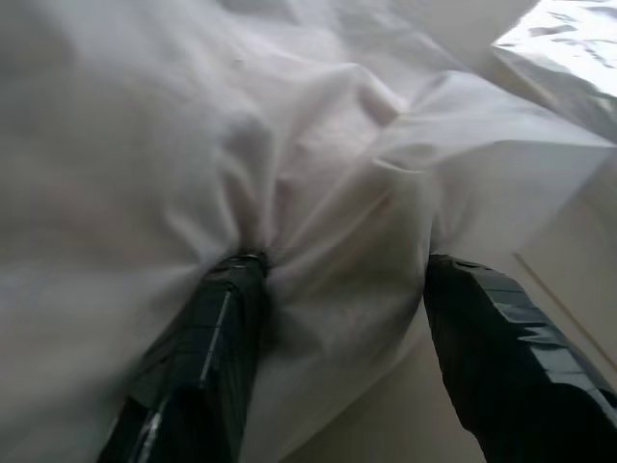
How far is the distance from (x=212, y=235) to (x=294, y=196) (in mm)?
25

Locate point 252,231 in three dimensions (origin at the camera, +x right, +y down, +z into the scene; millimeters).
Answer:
(-13, 0, 95)

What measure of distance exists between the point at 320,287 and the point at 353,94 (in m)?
0.073

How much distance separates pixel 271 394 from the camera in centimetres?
8.6

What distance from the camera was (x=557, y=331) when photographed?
0.063 metres

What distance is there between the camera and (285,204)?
100 millimetres

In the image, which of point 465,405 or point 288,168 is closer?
point 465,405

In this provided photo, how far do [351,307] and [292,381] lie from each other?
0.070 ft

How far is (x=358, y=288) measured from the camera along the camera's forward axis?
9.0 centimetres

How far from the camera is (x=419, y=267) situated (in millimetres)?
88

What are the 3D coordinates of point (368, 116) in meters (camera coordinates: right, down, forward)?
(0.021, -0.039, 0.127)

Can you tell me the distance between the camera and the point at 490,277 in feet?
0.243

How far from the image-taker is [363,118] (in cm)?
12.5

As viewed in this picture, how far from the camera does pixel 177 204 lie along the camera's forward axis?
0.083 metres

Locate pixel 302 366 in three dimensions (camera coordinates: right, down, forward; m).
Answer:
(-0.001, 0.030, 0.087)

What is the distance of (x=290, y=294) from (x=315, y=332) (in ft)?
0.035

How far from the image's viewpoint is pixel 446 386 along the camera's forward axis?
0.077 meters

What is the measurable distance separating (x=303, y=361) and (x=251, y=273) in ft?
0.078

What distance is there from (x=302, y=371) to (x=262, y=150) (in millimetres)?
54
